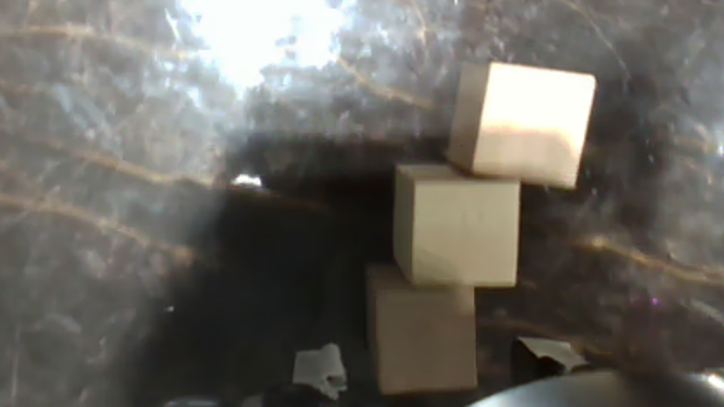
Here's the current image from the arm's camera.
Edge to edge, the tan block seen at 421,318 spans 30 millimetres.
In camera coordinates, the tan block seen at 421,318 has a depth of 221 millimetres.
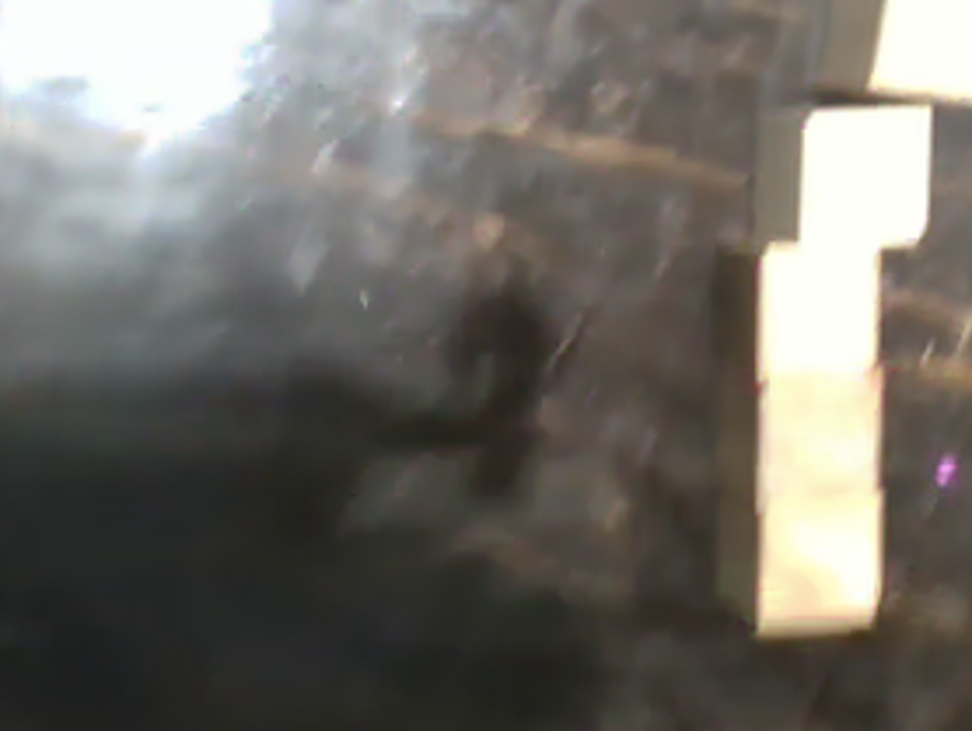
Edge to edge, the light-tan wooden block seen at 802,543 spans 40 millimetres.
In camera coordinates, the light-tan wooden block seen at 802,543 has a depth of 382 millimetres.
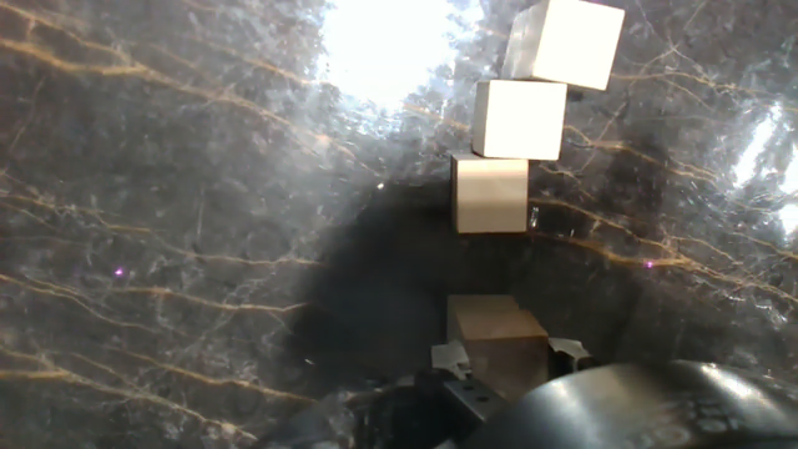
In camera coordinates, the light-tan wooden block seen at 489,180 has a depth of 225 millimetres.
